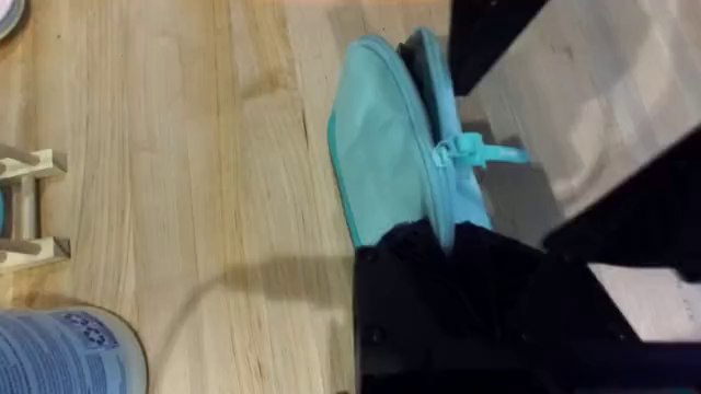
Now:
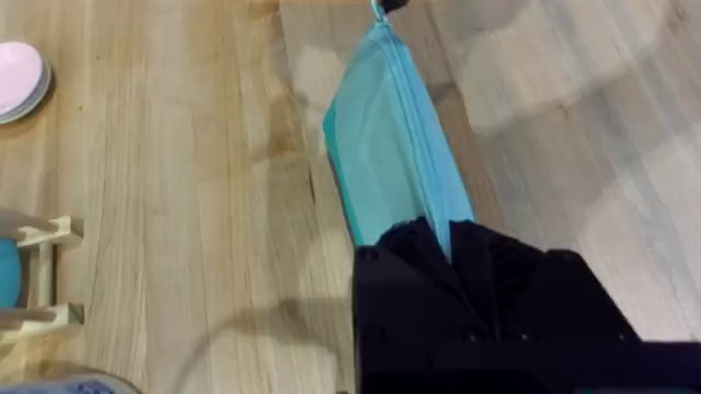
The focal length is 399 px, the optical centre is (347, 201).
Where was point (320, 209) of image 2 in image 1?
[313, 150]
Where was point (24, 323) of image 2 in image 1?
[8, 254]
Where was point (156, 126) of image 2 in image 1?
[141, 58]
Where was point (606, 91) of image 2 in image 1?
[614, 36]
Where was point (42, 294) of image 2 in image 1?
[26, 227]
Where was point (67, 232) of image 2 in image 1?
[49, 166]
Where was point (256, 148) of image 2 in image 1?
[248, 84]
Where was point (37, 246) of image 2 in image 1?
[19, 179]
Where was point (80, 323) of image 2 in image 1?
[67, 257]
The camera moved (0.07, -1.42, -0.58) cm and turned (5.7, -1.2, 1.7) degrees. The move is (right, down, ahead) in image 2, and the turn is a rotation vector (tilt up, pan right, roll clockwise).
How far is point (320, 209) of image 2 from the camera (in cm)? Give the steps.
Same point in image 1: (313, 150)
Lens distortion: small
Without the rotation = (313, 150) rotated by (-5.7, 1.2, -1.7) degrees = (321, 191)
Shift in y = 191 − 209 = -18 px
Pixels from centre = 191 − 201 = -10 px
Depth = (focal length × move down − pixels from centre × move ahead) / shift = (399 × (-1.42) − (-10) × (-0.58)) / (-18) = (-566.58 − 5.8) / (-18) = -572.38 / (-18) = 31.8 cm
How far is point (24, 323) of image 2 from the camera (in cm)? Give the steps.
Same point in image 1: (8, 254)
Lens distortion: small
Without the rotation = (8, 254) rotated by (-5.7, 1.2, -1.7) degrees = (18, 304)
Shift in y = 304 − 323 = -19 px
Pixels from centre = 304 − 201 = 103 px
Depth = (focal length × move down − pixels from centre × move ahead) / shift = (399 × (-1.42) − 103 × (-0.58)) / (-19) = (-566.58 − (-59.74)) / (-19) = -506.84 / (-19) = 26.7 cm
